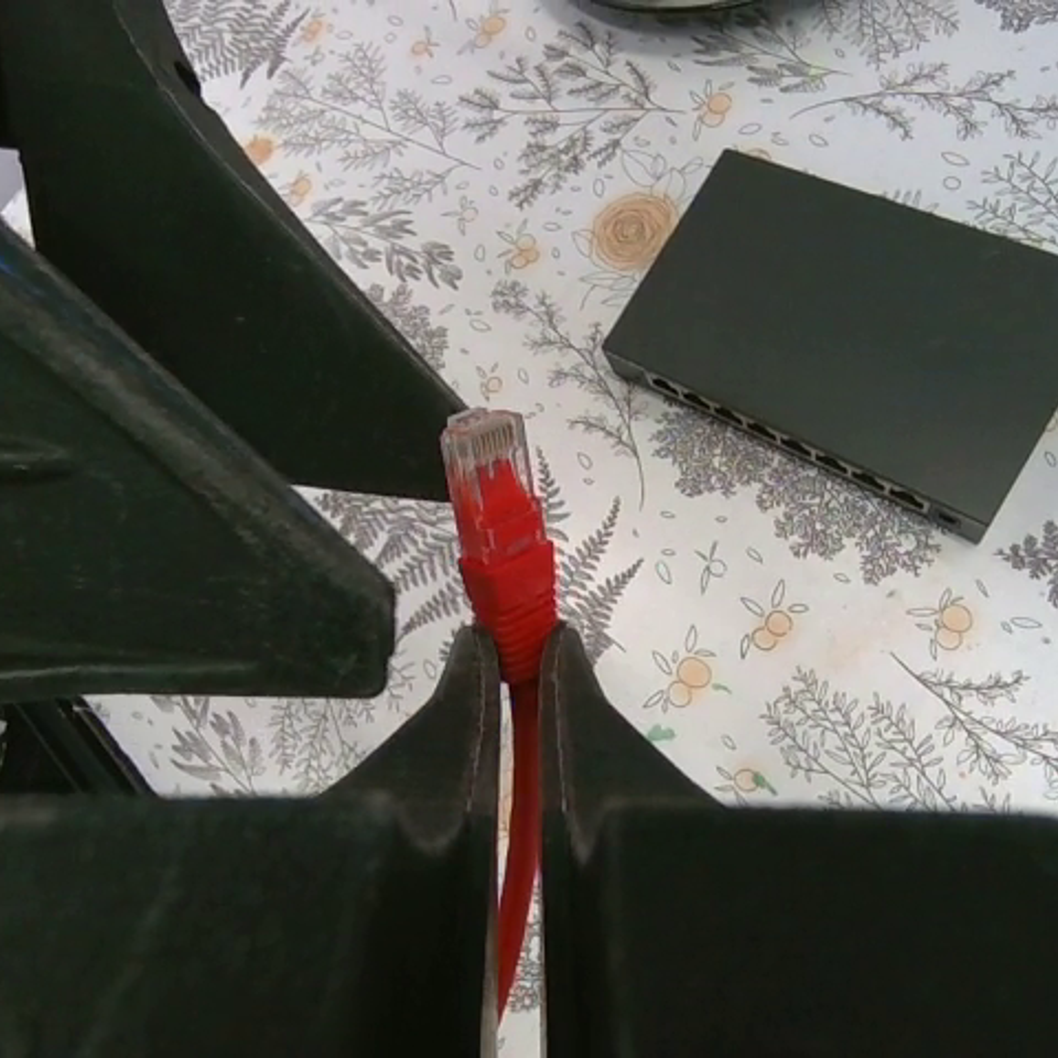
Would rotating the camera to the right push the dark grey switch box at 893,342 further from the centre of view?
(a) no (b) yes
(a) no
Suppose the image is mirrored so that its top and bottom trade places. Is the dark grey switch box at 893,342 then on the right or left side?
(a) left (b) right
(b) right
